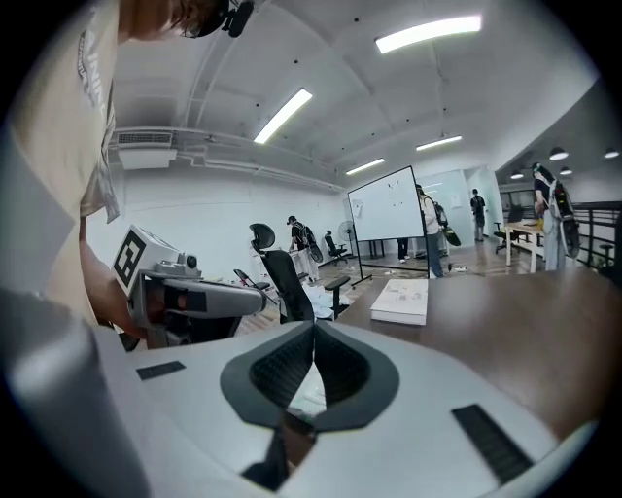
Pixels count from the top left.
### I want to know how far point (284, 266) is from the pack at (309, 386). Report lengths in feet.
Around 2.5 feet.

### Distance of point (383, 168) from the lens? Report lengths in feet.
Around 14.4 feet.

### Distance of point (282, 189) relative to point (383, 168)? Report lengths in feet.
Around 11.4 feet.

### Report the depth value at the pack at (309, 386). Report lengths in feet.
Around 0.7 feet.

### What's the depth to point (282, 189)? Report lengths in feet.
Around 12.9 feet.

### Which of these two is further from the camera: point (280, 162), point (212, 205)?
Point (280, 162).

